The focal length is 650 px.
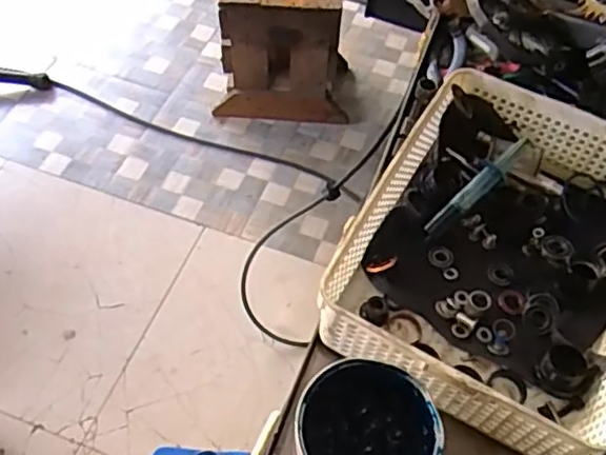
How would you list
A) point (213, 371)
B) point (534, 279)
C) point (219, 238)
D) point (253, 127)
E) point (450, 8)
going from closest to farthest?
point (534, 279)
point (450, 8)
point (213, 371)
point (219, 238)
point (253, 127)

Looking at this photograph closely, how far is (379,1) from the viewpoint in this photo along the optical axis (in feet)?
3.959

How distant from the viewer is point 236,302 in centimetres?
153.8

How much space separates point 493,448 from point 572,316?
151mm

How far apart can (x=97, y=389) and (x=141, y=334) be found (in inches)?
6.45

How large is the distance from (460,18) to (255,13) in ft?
2.870

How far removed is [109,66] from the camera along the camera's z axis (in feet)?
6.688

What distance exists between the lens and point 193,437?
4.540 feet

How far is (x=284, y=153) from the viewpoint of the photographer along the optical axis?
182.9cm

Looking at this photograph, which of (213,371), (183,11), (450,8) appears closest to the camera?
(450,8)

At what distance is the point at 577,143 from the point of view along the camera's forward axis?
661mm

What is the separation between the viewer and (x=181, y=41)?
205.5cm

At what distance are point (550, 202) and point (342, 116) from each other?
4.333 ft

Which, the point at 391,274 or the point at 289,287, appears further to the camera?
the point at 289,287

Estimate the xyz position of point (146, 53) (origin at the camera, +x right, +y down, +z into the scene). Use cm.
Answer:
(-49.6, -55.3, 205.3)

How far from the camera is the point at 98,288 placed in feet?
5.241

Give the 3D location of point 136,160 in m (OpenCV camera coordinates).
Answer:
(-0.457, -0.183, 1.771)

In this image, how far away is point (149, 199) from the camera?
1.714m

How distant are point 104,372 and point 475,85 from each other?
111.5 cm

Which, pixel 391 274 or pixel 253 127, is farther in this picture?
pixel 253 127

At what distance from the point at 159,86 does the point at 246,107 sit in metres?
0.292

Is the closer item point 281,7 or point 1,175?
point 281,7

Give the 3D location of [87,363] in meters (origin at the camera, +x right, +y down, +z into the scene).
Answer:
(-0.488, 0.309, 1.466)
